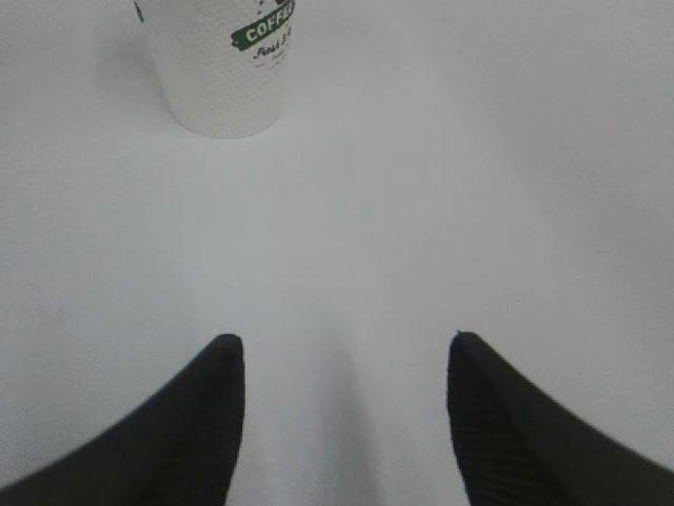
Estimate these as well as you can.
Is it more than 8 inches from the camera to the spot at (202,479)?
no
Which lies at a shorter distance from the camera: the spot at (467,162) or the spot at (314,300)?
the spot at (314,300)
Length of the straight line joining the spot at (4,432) and the spot at (314,300), in inches?
4.3 inches
The spot at (4,432) is how far from the camera, in inches?
6.5 inches
What depth would a depth sensor at the camera report for the spot at (93,283), in inches?
7.9 inches
Camera-to-spot at (574,325) range, in inches?
8.2 inches
What's the as-the-crow-flies distance from the spot at (561,200) to the spot at (93,283), in inches?
8.4 inches
Depth estimate for the spot at (561,200), please. Measure in inches.
10.0 inches
